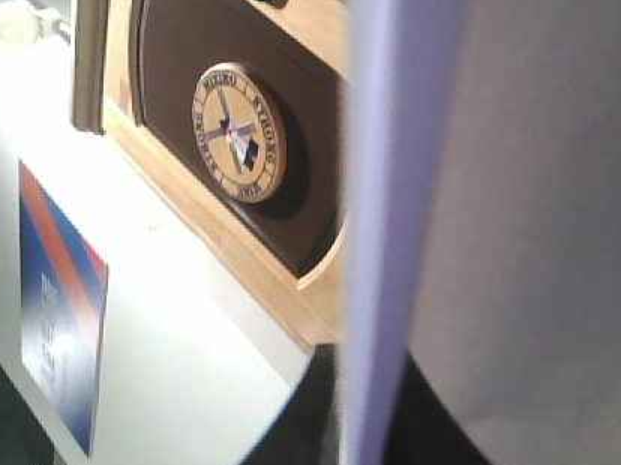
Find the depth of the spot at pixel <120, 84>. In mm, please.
1276 mm.
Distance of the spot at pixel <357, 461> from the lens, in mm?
94 mm.
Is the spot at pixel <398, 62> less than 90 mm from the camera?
No.
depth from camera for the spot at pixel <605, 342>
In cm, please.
57.6 cm.
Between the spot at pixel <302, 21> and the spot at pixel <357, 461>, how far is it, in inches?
33.1 in.
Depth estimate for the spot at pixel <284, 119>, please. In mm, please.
975 mm.
